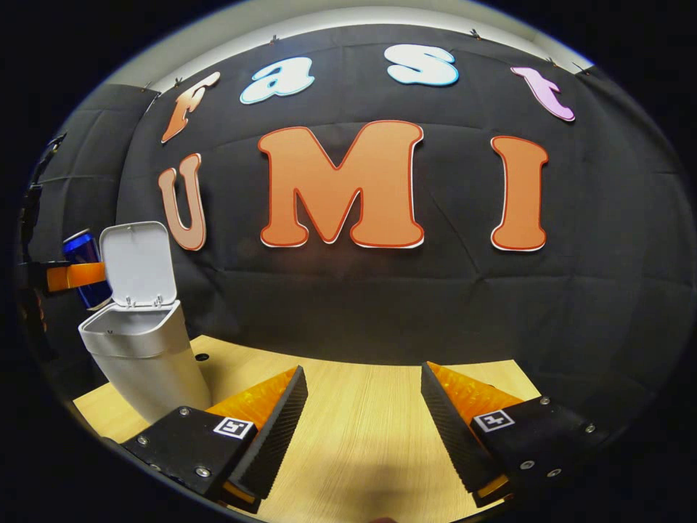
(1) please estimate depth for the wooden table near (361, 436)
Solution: 12.7 inches.
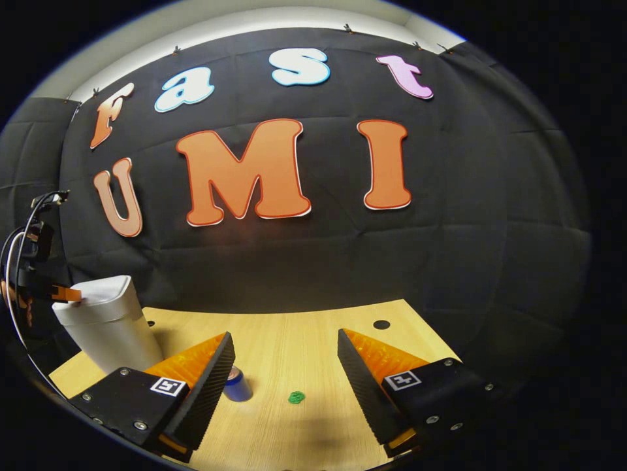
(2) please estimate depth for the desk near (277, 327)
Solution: 22.9 inches.
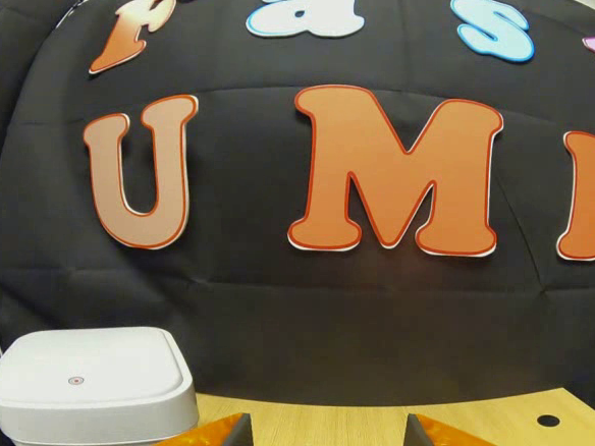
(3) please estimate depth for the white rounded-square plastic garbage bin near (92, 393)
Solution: 8.1 inches.
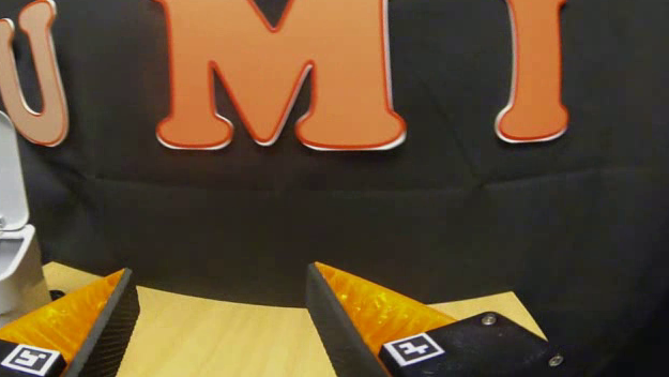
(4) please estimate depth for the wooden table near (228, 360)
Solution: 18.8 inches.
